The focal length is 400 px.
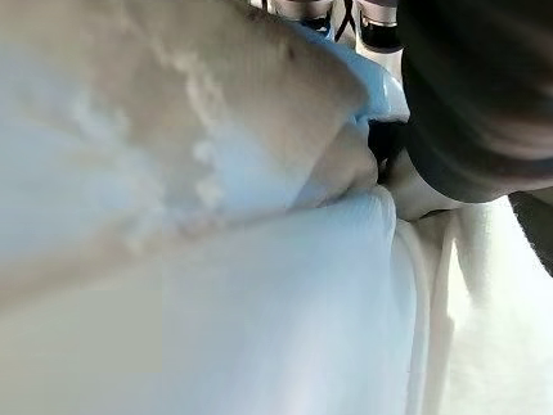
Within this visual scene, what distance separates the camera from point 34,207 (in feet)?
0.259

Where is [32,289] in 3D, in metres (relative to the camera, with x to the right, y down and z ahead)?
(-0.054, 0.019, 0.101)

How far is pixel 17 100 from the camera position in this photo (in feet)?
0.231

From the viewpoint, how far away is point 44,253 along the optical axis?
0.103 meters

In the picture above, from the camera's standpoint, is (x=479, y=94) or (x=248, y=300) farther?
(x=248, y=300)

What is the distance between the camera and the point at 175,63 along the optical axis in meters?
0.078

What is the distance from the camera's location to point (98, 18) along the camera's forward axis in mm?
74

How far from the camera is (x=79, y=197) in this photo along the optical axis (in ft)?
0.245

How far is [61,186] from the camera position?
0.073 meters

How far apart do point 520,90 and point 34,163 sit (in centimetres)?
7.7

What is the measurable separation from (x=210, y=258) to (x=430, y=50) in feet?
0.187

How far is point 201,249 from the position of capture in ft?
0.281

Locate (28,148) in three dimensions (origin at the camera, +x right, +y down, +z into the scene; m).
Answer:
(-0.039, -0.009, 0.071)

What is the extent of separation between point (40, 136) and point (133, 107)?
0.015 meters

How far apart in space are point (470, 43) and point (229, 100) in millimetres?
46

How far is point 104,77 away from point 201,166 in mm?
21

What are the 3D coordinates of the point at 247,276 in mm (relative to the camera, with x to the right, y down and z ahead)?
(-6, 14, 85)

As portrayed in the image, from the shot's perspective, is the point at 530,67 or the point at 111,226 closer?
the point at 530,67

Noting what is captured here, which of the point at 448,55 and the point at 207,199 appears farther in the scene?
the point at 207,199

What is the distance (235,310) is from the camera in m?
0.082
